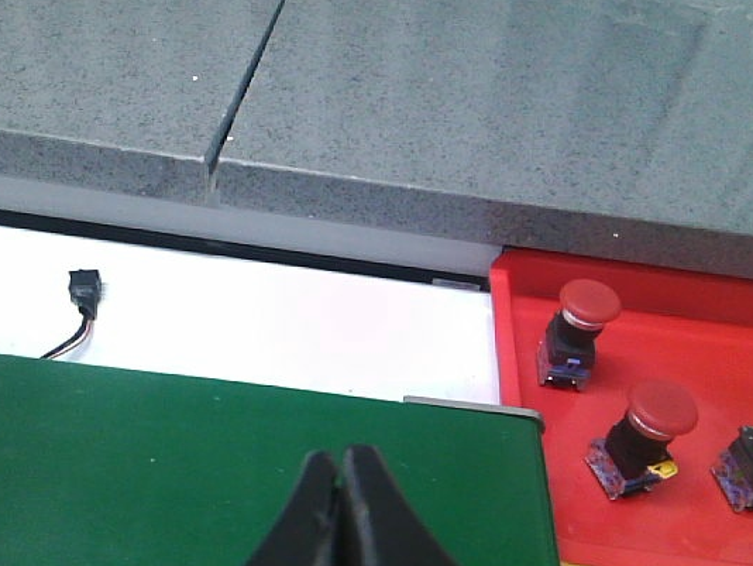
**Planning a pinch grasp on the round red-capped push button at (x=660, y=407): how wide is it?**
0.037 m

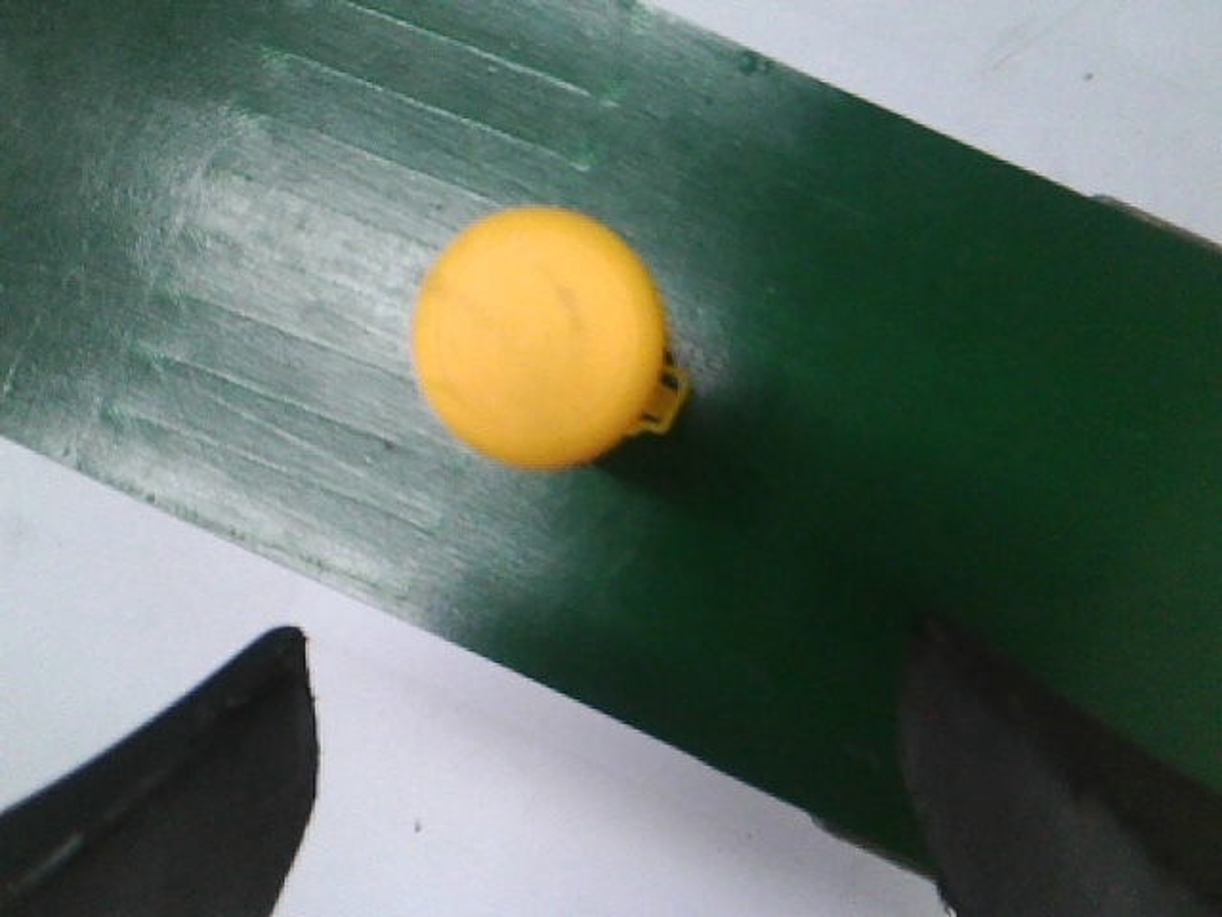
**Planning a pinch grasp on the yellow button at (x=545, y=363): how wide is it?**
0.029 m

